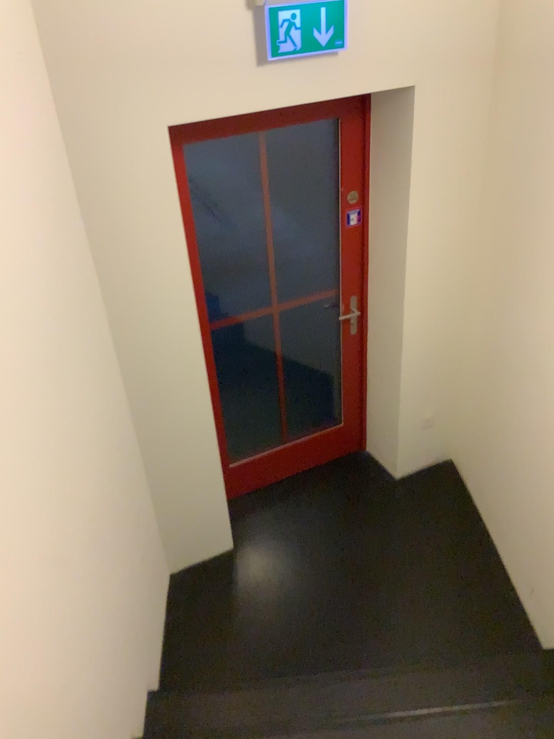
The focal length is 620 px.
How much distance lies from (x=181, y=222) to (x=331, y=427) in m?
1.77

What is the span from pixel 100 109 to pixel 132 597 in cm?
175

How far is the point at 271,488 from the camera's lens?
360 cm

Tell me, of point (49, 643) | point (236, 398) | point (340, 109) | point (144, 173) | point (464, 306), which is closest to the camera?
point (49, 643)

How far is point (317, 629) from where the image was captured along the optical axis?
2795 millimetres

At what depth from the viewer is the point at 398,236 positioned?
9.56 feet

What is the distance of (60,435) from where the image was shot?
66.8 inches

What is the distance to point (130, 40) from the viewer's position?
6.39 ft

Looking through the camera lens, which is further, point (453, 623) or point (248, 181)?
point (248, 181)

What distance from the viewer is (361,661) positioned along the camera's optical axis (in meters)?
2.63

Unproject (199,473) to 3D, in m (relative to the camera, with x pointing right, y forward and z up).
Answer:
(-0.36, 2.89, -0.52)

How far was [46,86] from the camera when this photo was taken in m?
1.88

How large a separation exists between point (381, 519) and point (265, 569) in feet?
2.26

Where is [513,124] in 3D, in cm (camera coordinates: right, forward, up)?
(92, 239, 91)

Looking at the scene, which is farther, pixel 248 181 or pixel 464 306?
pixel 248 181

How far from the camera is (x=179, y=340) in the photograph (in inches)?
100.0

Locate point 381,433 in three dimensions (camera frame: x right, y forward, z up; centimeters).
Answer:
(62, 363, -42)

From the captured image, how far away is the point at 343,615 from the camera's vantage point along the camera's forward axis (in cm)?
286

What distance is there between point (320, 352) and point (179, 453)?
184 centimetres

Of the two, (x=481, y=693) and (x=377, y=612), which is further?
(x=377, y=612)

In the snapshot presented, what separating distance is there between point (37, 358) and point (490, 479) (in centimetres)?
230

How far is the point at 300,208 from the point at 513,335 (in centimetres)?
181

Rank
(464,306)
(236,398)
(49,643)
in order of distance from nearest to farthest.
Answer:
(49,643), (464,306), (236,398)
